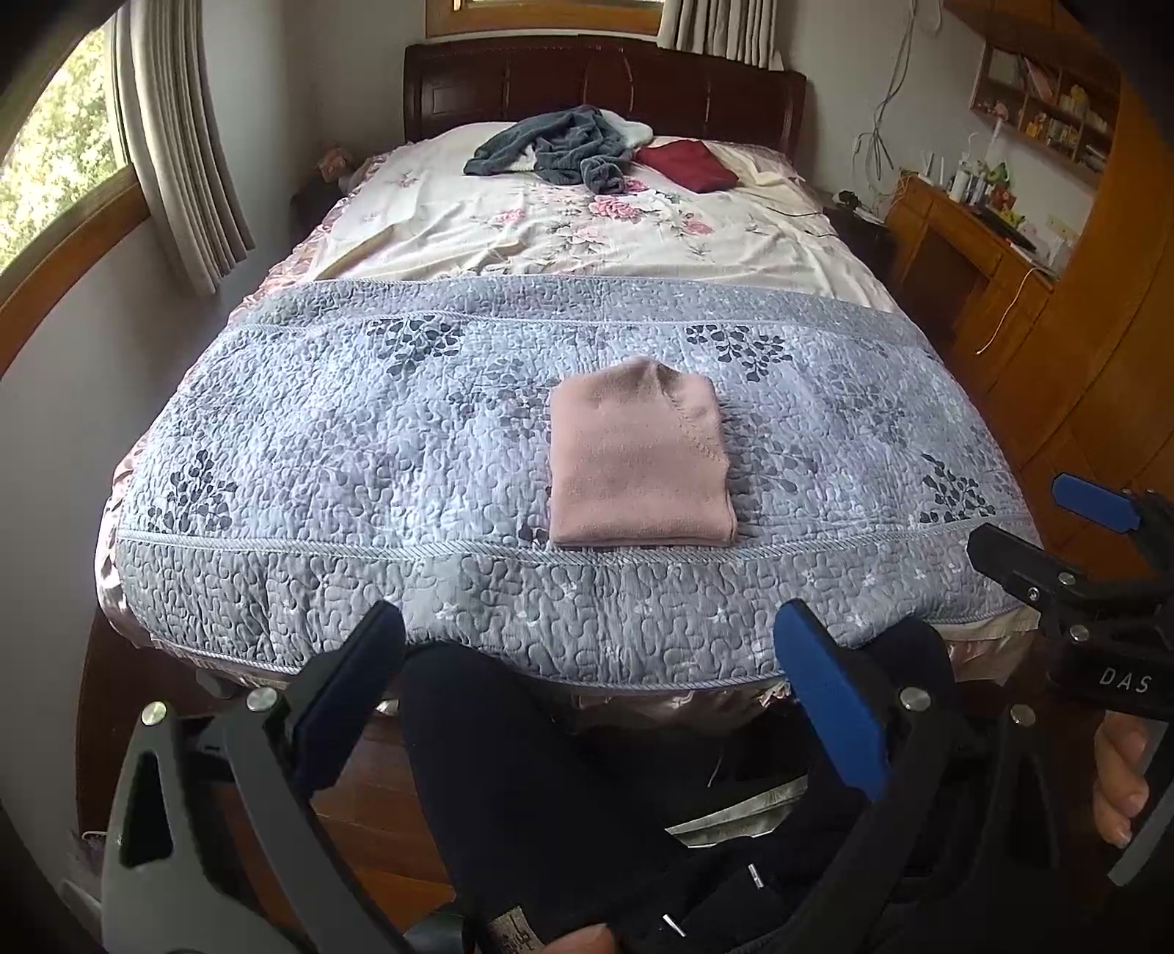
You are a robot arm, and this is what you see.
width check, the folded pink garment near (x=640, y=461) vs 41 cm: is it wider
no
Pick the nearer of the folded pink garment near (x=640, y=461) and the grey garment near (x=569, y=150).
folded pink garment
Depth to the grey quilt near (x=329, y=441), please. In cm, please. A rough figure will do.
57
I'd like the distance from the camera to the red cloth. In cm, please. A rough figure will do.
132
